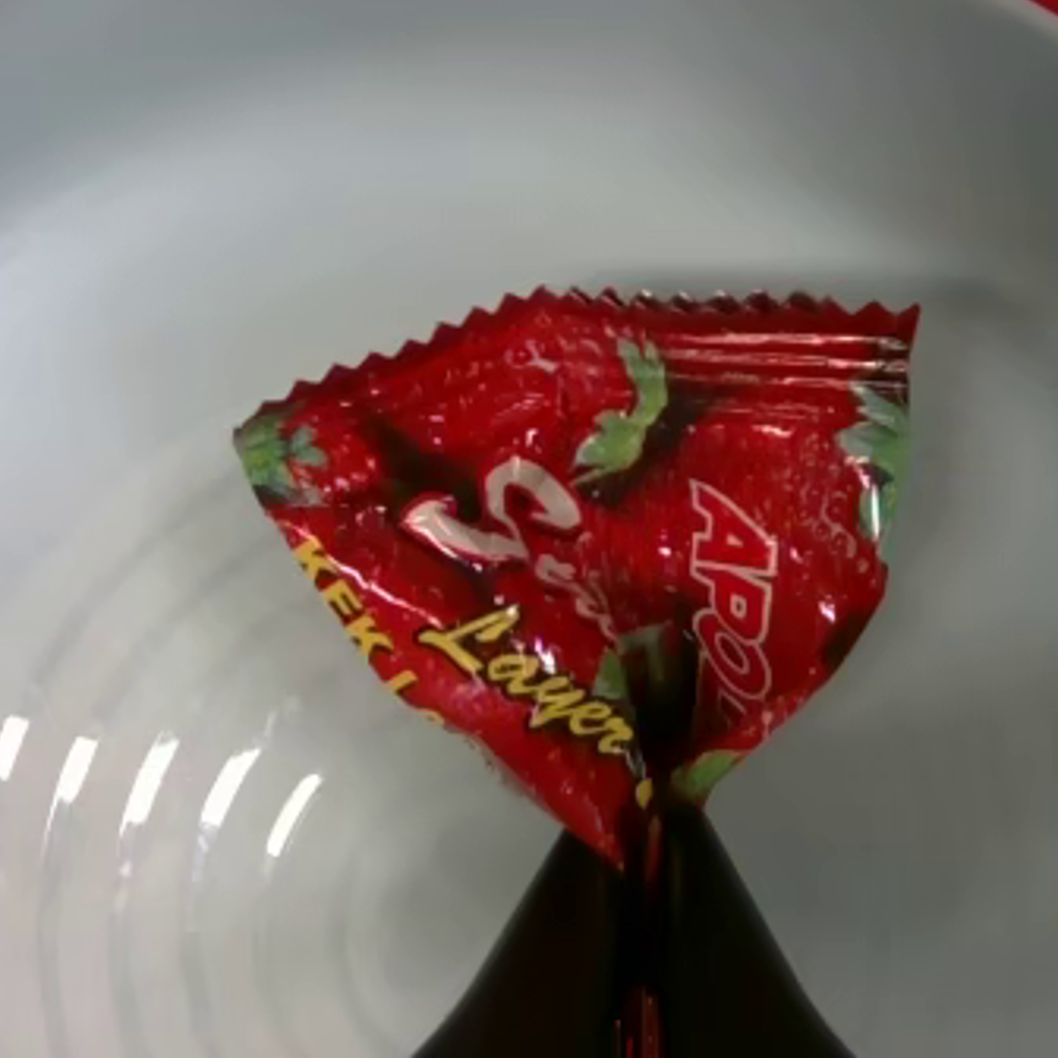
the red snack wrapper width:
0.053 m
